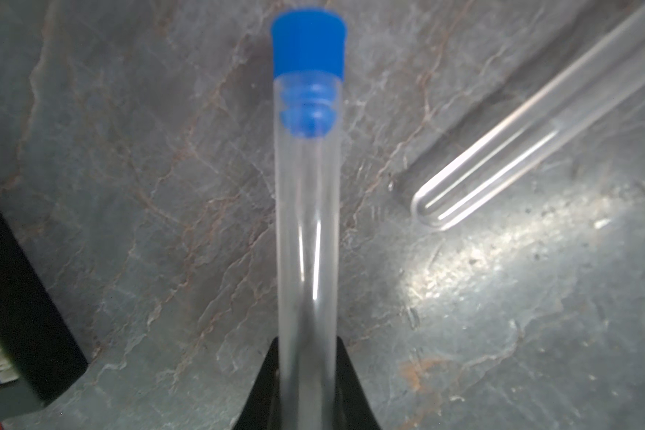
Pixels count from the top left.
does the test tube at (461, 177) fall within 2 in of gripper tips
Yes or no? no
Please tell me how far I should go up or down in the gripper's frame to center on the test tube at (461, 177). up by 2.5 in
